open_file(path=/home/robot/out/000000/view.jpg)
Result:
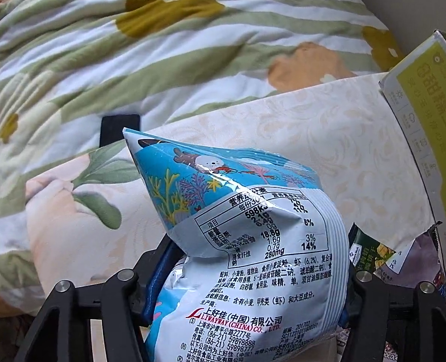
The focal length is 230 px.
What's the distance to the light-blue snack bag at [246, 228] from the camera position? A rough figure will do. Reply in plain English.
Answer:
From where the picture was taken, the light-blue snack bag at [246, 228] is about 7cm away.
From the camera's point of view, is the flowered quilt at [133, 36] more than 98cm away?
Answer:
No.
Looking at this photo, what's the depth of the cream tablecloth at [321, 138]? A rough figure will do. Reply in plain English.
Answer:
The camera depth at the cream tablecloth at [321, 138] is 20cm.
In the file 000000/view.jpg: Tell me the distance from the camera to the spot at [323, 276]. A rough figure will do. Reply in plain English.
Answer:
Seen from the camera, the spot at [323, 276] lies at a depth of 7cm.
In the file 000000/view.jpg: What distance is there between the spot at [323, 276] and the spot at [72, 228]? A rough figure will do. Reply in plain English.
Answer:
The straight-line distance between the spot at [323, 276] and the spot at [72, 228] is 17cm.
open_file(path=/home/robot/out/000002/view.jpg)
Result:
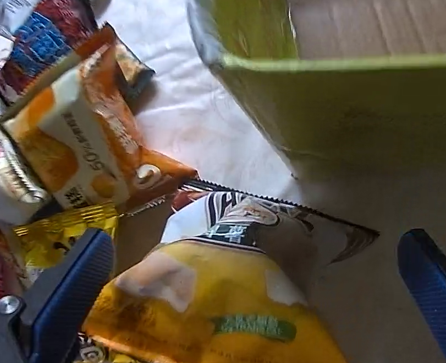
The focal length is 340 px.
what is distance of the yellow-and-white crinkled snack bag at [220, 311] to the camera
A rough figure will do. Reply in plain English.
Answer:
From the lens, the yellow-and-white crinkled snack bag at [220, 311] is about 12cm away.
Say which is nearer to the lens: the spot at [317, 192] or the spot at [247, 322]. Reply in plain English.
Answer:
Looking at the spot at [317, 192] and the spot at [247, 322], what sits nearer the lens is the spot at [247, 322].
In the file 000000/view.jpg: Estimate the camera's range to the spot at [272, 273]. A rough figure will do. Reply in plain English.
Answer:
The range from the camera to the spot at [272, 273] is 6cm.
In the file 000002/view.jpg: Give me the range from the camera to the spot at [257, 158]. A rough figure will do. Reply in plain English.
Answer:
The spot at [257, 158] sits 22cm from the camera.
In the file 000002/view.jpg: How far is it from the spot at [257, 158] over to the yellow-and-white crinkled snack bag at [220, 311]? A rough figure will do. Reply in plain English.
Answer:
The real-world distance between the spot at [257, 158] and the yellow-and-white crinkled snack bag at [220, 311] is approximately 12cm.
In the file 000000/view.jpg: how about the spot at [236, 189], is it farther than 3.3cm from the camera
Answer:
Yes.
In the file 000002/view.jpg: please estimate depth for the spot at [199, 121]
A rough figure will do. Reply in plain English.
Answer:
The camera is separated from the spot at [199, 121] by 24cm.
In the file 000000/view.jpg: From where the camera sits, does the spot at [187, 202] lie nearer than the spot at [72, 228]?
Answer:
Yes.
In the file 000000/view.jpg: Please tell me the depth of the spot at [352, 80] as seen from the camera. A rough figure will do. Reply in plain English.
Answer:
Judging by eye, the spot at [352, 80] is 25cm from the camera.
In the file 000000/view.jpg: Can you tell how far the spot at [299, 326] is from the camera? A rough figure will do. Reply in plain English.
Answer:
From where the picture was taken, the spot at [299, 326] is about 6cm away.
